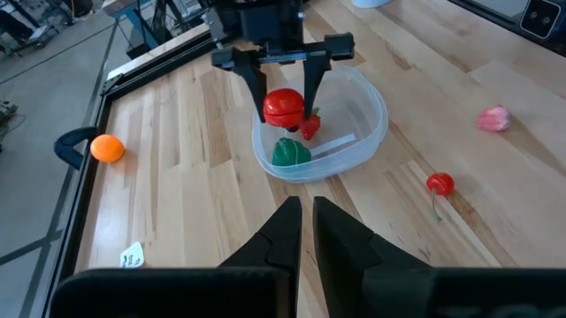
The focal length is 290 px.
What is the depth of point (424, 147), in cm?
34.0
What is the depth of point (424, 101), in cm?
38.1
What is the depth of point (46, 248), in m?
1.81
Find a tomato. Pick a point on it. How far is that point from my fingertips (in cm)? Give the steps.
Where the fingertips would meet: pixel (311, 211), depth ≈ 11.0 cm
Tomato: pixel (283, 104), depth ≈ 32.9 cm
Forward = object depth - fingertip depth = 32.9 - 11.0 = 21.9 cm
Right of the fingertips ≈ -1.2 cm
Down from the fingertips ≈ -8.4 cm
Straight-line distance = sqrt(forward^2 + right^2 + down^2) = sqrt(21.9^2 + (-1.2)^2 + (-8.4)^2) = 23.5 cm
